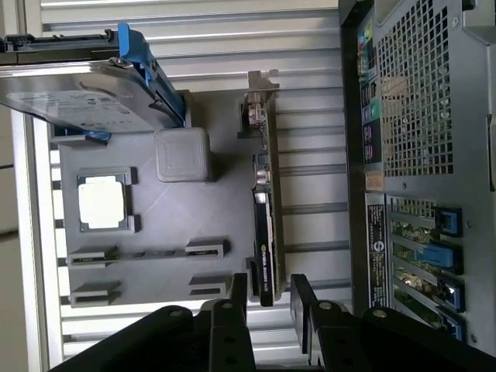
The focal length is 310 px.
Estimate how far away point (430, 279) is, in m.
0.202
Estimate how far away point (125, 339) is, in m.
0.089
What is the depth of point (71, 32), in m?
0.307
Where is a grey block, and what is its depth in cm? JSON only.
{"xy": [182, 153], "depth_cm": 16.6}
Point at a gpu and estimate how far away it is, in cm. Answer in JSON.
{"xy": [264, 216], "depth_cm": 23.1}
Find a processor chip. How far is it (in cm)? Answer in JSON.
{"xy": [101, 200], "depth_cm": 28.8}
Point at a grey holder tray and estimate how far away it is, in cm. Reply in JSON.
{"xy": [171, 224], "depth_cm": 30.4}
